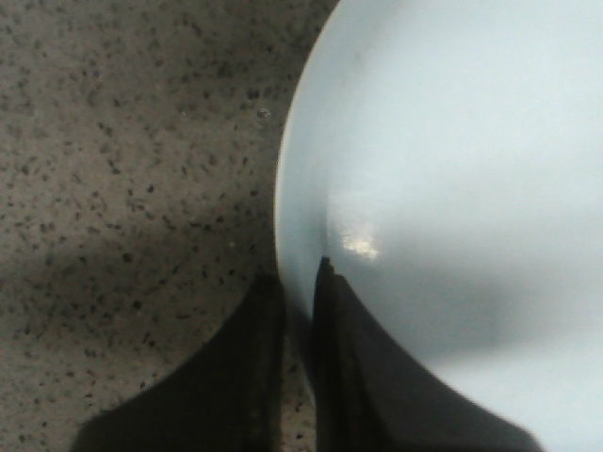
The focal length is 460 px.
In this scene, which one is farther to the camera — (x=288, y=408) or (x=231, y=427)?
(x=288, y=408)

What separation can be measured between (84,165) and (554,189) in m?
0.13

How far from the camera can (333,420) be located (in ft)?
0.29

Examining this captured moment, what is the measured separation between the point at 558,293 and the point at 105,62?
14.4 cm

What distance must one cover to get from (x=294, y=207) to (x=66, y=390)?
0.08 metres

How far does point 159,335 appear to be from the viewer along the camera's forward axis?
0.13 m

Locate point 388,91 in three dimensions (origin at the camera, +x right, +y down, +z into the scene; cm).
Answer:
(2.4, -3.1, 12.8)

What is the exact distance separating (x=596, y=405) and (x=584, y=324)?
25 millimetres

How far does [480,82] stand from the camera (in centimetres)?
13.0

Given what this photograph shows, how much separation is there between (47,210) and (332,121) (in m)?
0.08

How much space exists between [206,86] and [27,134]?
48 mm

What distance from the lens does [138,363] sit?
0.421 feet

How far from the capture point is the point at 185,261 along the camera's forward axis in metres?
0.13

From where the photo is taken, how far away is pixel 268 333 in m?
0.09

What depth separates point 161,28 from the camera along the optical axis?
122 mm

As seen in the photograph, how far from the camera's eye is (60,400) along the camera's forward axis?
127mm

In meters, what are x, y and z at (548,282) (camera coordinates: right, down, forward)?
(0.073, 0.023, 0.138)

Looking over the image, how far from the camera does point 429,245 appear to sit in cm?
13.5

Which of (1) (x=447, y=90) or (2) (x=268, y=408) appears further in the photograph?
(1) (x=447, y=90)

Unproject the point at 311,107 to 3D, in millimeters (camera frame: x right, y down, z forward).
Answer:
(2, -27, 126)

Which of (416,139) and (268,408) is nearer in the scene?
(268,408)
